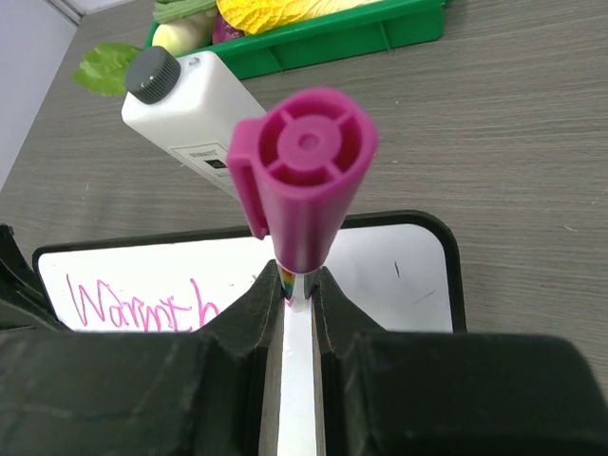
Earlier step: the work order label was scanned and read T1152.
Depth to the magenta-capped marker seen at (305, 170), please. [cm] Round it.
5 cm

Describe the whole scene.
A gripper with dark fingers holds a pink marker above a whiteboard with pink handwriting on it. The board lies on a grey wood-grain surface, near a white bottle with a dark cap. A green container of what look like vegetables sits beyond them.

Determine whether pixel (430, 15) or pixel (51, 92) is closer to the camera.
pixel (430, 15)

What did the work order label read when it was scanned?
The work order label read T1152.

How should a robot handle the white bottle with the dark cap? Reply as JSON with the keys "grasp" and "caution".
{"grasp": "close the fingers around the sides of the white body", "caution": "keep it upright and avoid twisting the cap"}

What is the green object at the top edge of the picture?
It is a green container holding what look like vegetables.

